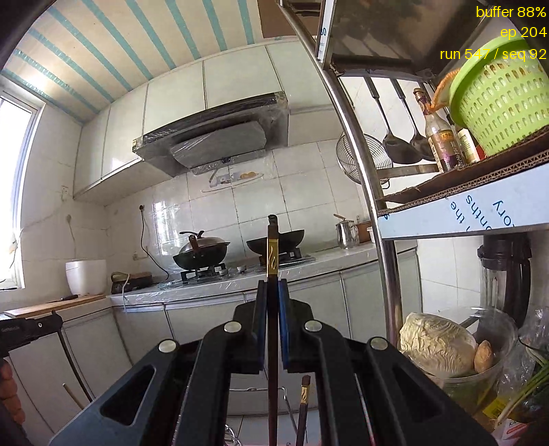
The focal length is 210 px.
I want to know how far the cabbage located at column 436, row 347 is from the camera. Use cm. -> Maybe 23.2 cm.
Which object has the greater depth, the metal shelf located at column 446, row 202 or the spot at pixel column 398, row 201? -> The spot at pixel column 398, row 201, I'd say.
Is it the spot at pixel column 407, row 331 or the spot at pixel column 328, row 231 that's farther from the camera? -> Looks like the spot at pixel column 328, row 231.
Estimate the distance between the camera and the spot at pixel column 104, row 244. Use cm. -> About 143.9 cm.
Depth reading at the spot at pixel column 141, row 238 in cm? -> That's 145.5 cm.
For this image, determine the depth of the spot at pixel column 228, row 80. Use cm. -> The depth is 105.8 cm.
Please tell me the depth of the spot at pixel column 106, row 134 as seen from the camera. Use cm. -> Roughly 110.1 cm from the viewpoint.
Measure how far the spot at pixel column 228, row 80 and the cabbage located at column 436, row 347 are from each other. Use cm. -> Around 152.4 cm, point to point.
